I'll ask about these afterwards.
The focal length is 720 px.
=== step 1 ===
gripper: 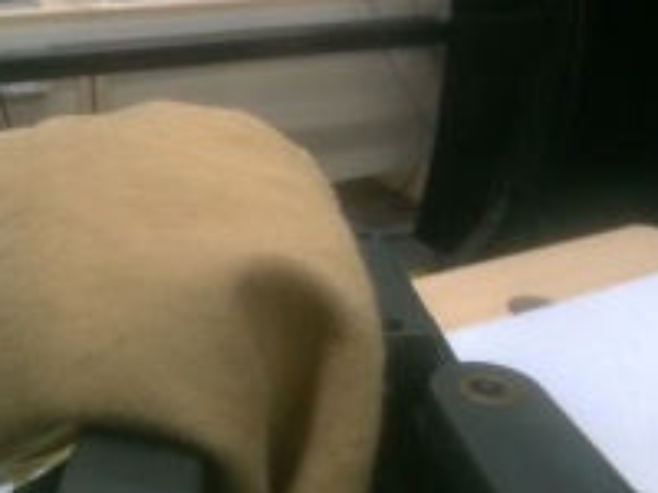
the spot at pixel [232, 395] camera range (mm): 70
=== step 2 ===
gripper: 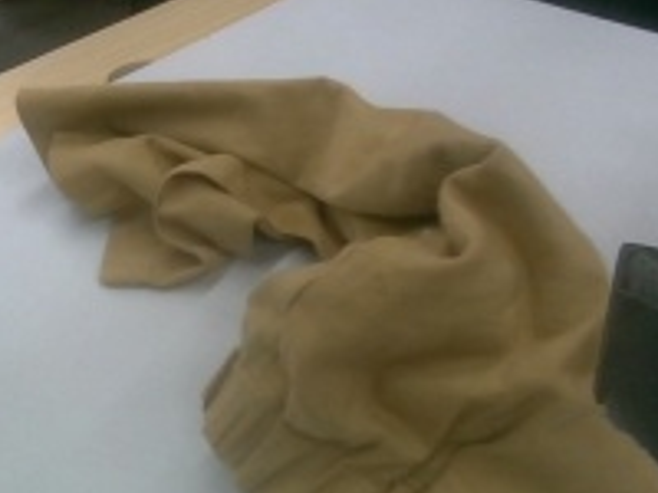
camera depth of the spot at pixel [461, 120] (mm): 429
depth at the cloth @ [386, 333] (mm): 189
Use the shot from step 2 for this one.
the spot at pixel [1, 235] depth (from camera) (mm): 327
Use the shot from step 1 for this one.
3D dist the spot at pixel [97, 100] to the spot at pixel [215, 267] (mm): 1474
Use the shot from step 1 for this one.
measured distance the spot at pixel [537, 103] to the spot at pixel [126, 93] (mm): 878
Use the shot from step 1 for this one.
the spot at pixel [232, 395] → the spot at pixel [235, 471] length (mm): 7
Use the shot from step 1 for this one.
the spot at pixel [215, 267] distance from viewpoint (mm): 73
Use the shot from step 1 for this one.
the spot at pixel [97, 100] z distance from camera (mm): 1435
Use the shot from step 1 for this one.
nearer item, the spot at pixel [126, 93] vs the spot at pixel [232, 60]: spot at pixel [232, 60]
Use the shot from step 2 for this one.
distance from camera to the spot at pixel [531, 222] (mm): 200
